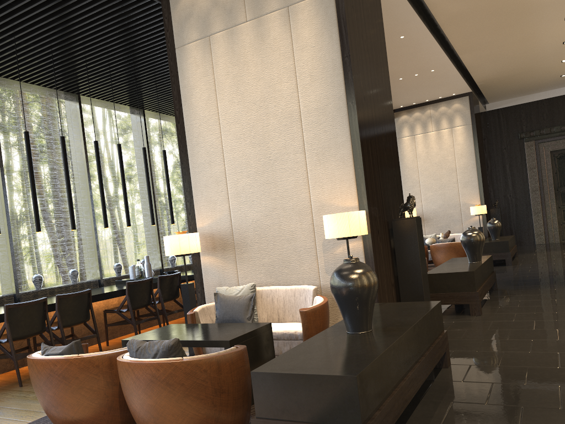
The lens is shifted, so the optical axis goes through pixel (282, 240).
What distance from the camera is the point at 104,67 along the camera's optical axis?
23.6 feet

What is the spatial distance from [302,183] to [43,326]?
3.16 meters

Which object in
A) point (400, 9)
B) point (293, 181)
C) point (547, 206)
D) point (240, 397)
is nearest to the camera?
point (240, 397)

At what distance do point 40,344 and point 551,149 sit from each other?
1408 cm

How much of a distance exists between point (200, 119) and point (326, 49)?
62.6 inches

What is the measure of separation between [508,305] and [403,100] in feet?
25.0

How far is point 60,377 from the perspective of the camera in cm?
304

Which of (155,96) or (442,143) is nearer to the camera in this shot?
(155,96)

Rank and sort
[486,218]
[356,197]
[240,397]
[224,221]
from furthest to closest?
1. [486,218]
2. [224,221]
3. [356,197]
4. [240,397]

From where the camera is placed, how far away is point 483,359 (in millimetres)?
3948

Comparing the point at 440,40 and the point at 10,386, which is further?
the point at 440,40

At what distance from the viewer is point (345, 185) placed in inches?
180

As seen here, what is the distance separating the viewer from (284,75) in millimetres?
4806

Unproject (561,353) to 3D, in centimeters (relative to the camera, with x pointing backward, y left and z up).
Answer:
(-385, -220, -89)

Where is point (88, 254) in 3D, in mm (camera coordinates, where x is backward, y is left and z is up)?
(-8210, 3260, -223)

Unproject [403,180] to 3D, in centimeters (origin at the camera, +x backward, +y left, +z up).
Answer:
(-1323, -326, 163)

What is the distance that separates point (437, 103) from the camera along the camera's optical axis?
41.5ft

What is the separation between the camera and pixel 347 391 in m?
2.24

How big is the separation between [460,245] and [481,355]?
22.0 feet

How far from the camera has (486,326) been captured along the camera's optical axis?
5037 mm

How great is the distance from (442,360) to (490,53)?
8425mm

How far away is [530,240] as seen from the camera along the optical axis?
47.7 feet

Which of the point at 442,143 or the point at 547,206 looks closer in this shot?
the point at 442,143
